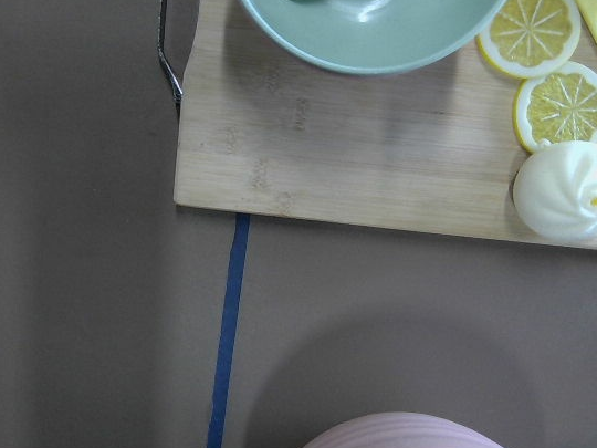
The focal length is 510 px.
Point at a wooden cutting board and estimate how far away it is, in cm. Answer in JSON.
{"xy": [414, 150], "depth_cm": 31.1}
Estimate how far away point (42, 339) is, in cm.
33.4
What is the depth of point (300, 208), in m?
0.314
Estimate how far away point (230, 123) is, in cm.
30.7
